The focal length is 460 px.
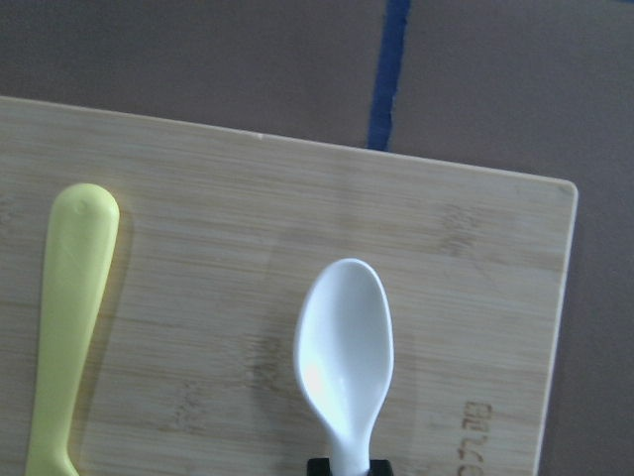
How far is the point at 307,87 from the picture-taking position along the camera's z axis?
18.2 cm

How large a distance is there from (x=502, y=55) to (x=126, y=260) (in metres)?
0.17

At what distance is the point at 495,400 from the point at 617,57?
0.480ft

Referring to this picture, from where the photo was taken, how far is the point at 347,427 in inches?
5.61

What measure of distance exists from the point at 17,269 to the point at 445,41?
0.602 ft

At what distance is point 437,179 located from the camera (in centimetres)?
17.1

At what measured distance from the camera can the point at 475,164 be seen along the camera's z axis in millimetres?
183

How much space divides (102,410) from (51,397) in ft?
0.06

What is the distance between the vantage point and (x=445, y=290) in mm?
170

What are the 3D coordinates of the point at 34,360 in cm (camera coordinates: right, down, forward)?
(-10.1, 4.3, 16.3)

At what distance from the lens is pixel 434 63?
0.605ft

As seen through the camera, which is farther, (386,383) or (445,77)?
(445,77)

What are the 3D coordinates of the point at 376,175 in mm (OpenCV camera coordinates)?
(22, -24, 170)

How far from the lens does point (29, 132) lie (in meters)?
0.17

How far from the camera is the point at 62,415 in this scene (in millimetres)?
160

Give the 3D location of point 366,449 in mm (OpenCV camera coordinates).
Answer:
(15, 65, 143)

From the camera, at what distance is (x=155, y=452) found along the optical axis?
0.539ft

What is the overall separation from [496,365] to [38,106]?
192 mm

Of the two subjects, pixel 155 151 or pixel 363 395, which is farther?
pixel 155 151

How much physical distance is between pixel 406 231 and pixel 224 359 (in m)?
0.08

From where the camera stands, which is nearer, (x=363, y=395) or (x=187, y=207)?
(x=363, y=395)
